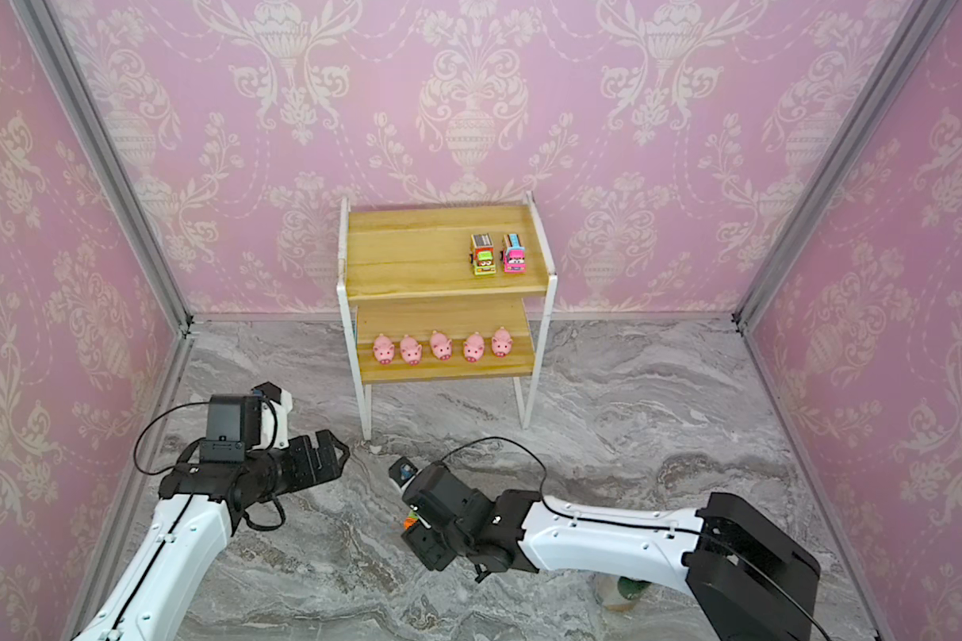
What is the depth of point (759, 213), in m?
1.085
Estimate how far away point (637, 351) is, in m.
1.187
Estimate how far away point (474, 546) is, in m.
0.656
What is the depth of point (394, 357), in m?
0.944
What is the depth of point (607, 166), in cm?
100.6
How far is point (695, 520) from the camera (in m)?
0.505
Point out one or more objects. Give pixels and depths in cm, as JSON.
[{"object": "green truck with grille", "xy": [482, 255], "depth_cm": 81.0}, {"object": "pink blue toy truck", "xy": [513, 257], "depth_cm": 81.0}, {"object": "wooden two-tier shelf white frame", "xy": [439, 289], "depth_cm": 81.2}]
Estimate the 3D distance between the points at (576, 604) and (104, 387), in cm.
84.1
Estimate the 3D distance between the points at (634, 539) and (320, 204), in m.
0.803
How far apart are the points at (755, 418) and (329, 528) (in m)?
0.788
